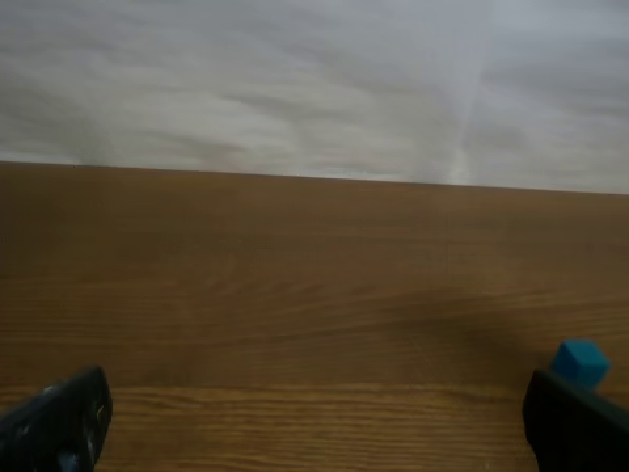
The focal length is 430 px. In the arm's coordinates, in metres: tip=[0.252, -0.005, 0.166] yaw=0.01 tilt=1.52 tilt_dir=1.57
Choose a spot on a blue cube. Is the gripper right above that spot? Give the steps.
Blue cube: at (582, 361)
Where the gripper would land: below the image
Offset right in the image ≈ 0.207 m
Offset up in the image ≈ 0.178 m
Image right, in the arm's axes = (cos(yaw), sin(yaw)) = (cos(0.01), sin(0.01)) = (1.000, 0.010)
Image up, in the arm's axes = (-sin(yaw), cos(yaw)) = (-0.010, 1.000)
Move = offset right × image right + offset up × image up = 0.207 × (1.000, 0.010) + 0.178 × (-0.010, 1.000) = (0.205, 0.180) m
New position = tip + move = (0.252, -0.005) + (0.205, 0.180) = (0.457, 0.175) m
Distance to move = √(0.205² + 0.180²) = 0.273 m
Lined up (within 0.02 m)? 0.273 ≥ 0.02, so no
